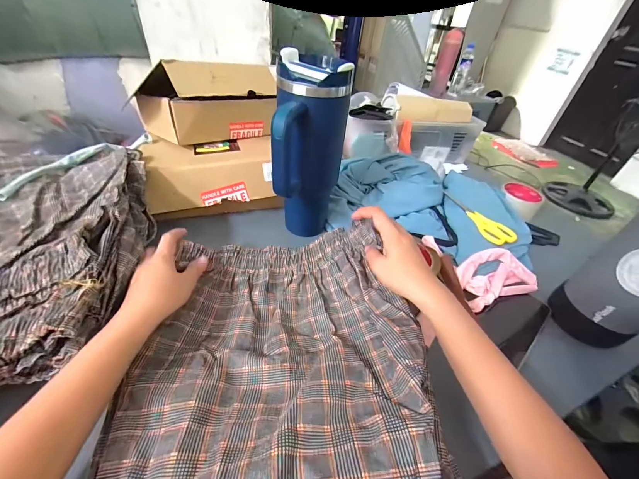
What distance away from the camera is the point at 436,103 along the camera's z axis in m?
0.68

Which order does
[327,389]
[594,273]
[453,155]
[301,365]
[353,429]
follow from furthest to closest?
[453,155]
[594,273]
[301,365]
[327,389]
[353,429]

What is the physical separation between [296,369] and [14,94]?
1337 millimetres

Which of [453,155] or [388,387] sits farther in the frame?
[453,155]

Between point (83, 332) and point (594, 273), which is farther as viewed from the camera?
point (594, 273)

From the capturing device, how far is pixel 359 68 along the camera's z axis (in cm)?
121.0

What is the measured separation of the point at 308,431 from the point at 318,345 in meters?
0.10

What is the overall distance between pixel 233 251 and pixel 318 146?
0.19 meters

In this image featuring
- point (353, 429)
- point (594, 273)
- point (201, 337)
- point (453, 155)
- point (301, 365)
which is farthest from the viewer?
point (453, 155)

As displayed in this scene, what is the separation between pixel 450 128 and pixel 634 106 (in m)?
1.84

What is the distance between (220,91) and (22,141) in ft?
2.32

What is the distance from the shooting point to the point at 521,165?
238.6cm

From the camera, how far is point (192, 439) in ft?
0.76

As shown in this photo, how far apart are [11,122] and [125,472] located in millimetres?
1005

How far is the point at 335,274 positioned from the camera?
38.2cm

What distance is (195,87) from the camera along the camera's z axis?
460mm

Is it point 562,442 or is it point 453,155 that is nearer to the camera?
point 562,442

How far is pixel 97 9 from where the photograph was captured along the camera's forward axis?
900 mm

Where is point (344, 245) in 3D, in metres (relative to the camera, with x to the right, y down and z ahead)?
(0.034, 0.008, 0.388)

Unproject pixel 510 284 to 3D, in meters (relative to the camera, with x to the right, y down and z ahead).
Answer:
(0.292, 0.069, 0.438)

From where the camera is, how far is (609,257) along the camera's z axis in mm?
353

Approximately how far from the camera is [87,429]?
0.23m

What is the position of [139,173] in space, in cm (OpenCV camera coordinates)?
(-27.1, -9.9, 43.1)
